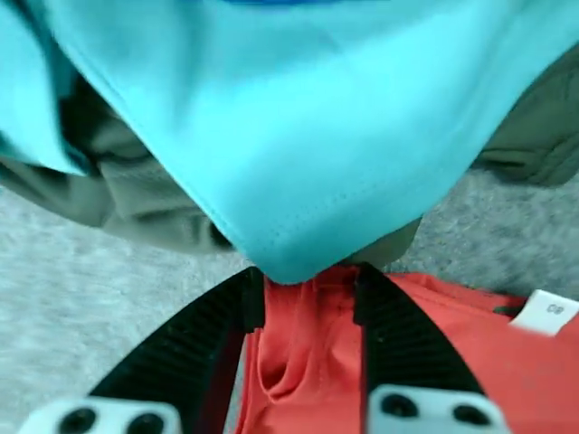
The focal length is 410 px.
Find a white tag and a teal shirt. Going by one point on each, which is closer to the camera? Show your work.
White tag: pixel (546, 312), depth ≈ 12.9 cm
Teal shirt: pixel (299, 117), depth ≈ 8.3 cm
Compare the depths: 8.3 < 12.9
Answer: teal shirt
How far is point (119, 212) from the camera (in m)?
0.117
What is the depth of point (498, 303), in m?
0.136
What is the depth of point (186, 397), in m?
0.080
